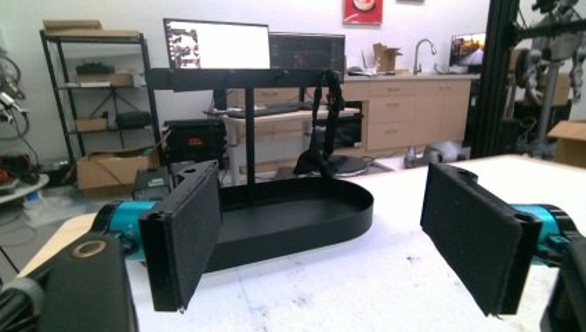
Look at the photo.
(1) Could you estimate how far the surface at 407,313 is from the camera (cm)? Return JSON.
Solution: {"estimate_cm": 23.7}
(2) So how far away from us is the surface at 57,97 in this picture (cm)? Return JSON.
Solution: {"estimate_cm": 238.4}
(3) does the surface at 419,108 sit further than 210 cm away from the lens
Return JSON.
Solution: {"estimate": true}
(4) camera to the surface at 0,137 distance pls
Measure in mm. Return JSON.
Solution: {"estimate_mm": 2566}
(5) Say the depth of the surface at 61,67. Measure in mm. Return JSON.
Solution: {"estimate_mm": 2615}
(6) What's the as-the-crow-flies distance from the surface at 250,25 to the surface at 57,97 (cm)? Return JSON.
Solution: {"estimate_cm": 177.9}
